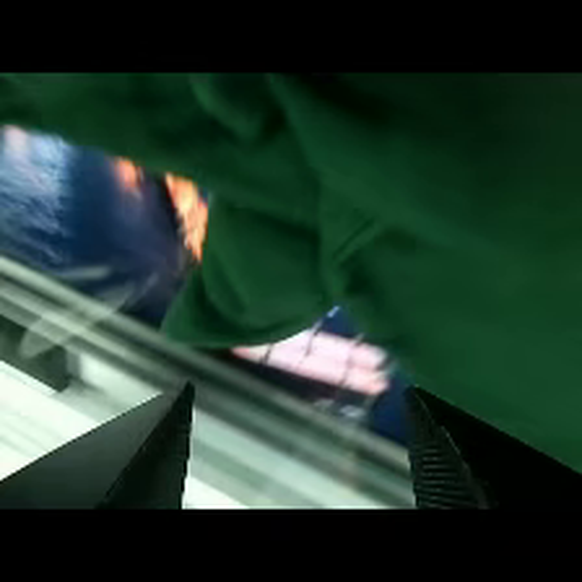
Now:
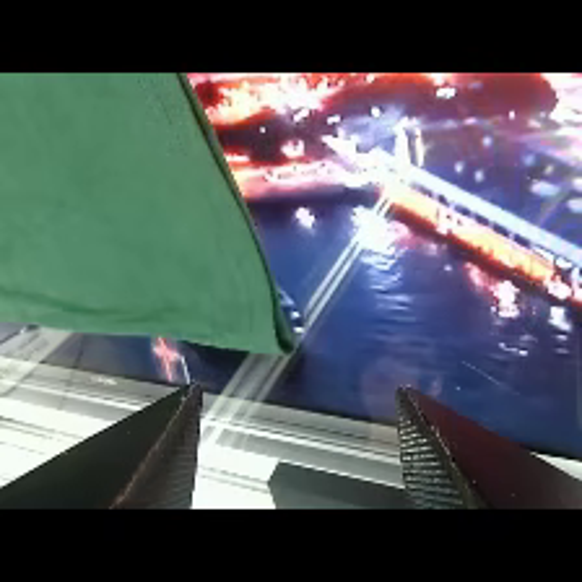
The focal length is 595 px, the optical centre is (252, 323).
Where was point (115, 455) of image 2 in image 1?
on the gripper
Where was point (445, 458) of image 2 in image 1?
on the gripper
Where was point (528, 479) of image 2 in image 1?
on the gripper
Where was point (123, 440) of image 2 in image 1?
on the gripper
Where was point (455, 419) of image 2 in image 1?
on the gripper
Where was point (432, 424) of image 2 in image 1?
on the gripper
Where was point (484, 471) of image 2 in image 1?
on the gripper
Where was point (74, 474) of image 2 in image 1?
on the gripper
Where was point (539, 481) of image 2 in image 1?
on the gripper
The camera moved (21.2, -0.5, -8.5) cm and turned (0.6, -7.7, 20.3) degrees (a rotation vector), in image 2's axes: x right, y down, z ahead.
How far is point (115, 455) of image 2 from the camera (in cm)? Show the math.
In image 1: it moves with the camera, so can't triangulate
Depth ≈ 12.5 cm
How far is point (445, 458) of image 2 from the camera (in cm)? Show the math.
In image 1: it moves with the camera, so can't triangulate
Depth ≈ 13.7 cm
